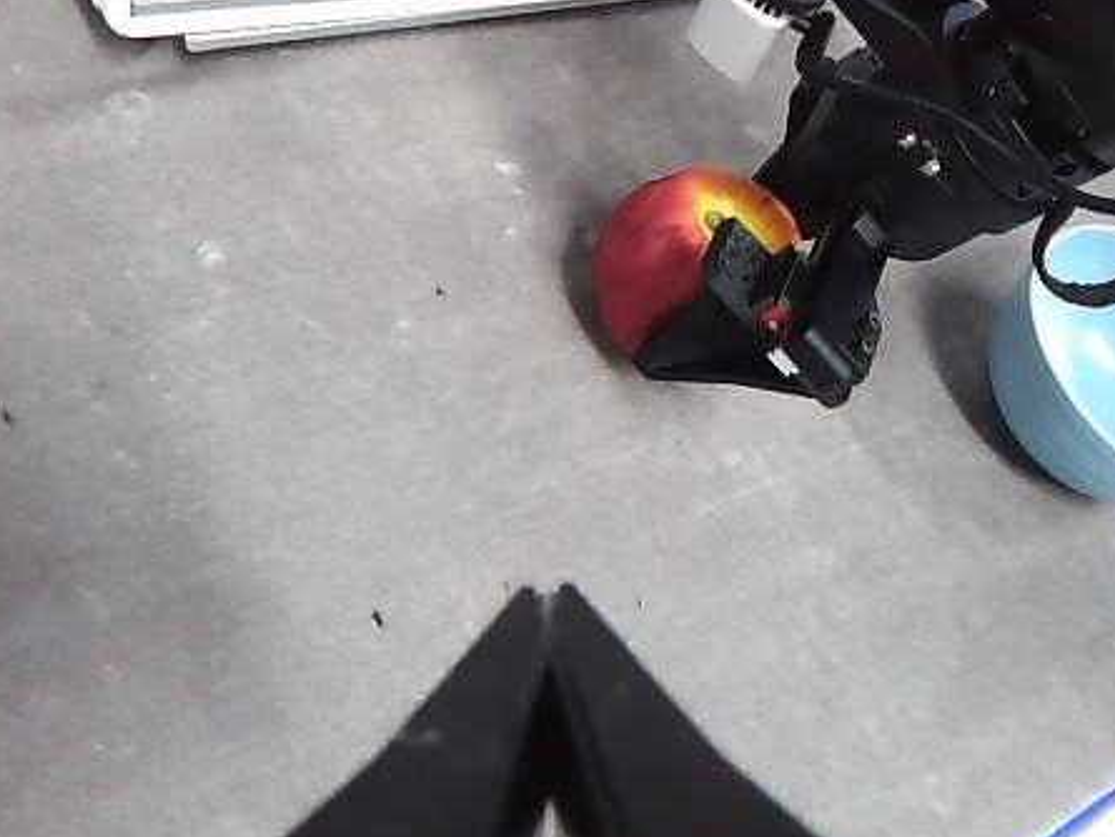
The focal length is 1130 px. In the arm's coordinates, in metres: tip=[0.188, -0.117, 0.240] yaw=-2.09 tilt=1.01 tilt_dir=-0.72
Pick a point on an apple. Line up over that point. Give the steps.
Apple: at (662, 236)
Spot straight below the gripper: below the picture
Offset right in the picture ≈ 0.089 m
Offset up in the picture ≈ 0.207 m
Picture right, in the arm's axes = (cos(yaw), sin(yaw)) = (cos(-2.09), sin(-2.09)) = (-0.496, -0.868)
Picture up, in the arm's axes = (-sin(yaw), cos(yaw)) = (0.868, -0.496)
Move = offset right * picture right + offset up * picture up = 0.089 * (-0.496, -0.868) + 0.207 * (0.868, -0.496) = (0.136, -0.180) m
Goal = tip + move = (0.188, -0.117) + (0.136, -0.180) = (0.324, -0.297) m
Distance to move = sqrt(0.136^2 + (-0.180)^2) = 0.226 m
Already lined up (within 0.02 m)? 0.226 >= 0.02, so no
